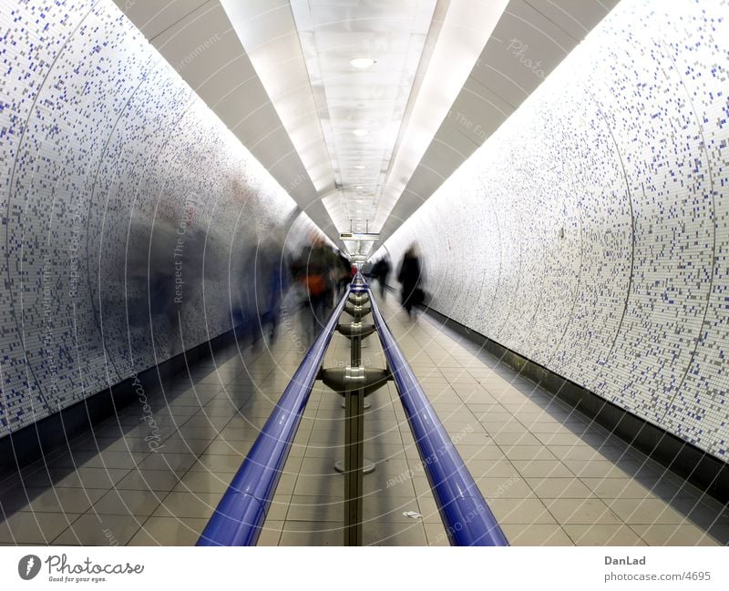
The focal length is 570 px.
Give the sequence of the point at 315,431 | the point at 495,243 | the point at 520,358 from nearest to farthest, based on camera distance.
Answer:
the point at 315,431 < the point at 520,358 < the point at 495,243

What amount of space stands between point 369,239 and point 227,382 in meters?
19.9

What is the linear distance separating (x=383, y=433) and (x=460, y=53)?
247cm

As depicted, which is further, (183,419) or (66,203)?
(183,419)

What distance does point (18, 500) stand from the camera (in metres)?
2.35

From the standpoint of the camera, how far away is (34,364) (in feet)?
9.21

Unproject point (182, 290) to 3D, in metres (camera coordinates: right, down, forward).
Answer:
(-1.67, -0.05, 5.29)

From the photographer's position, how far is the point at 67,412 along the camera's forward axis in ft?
9.23

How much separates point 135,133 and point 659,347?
10.2 ft

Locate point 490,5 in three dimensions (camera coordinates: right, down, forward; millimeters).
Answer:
(635, -1463, 2891)

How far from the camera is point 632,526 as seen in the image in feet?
7.80

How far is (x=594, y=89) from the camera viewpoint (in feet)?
11.9

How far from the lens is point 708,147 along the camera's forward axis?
2.69m

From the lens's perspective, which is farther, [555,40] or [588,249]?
[588,249]

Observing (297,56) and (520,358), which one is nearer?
(297,56)

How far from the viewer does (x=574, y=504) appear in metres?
2.64

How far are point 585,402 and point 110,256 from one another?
3.46 metres

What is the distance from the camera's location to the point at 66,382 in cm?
270

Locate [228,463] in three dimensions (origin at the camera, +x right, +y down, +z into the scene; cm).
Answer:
(-75, 93, 317)

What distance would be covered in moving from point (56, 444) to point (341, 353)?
425 centimetres

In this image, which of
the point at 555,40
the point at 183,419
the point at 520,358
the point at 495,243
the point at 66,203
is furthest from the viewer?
the point at 495,243

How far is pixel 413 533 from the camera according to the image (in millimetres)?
2297

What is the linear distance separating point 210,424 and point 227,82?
2.34 metres
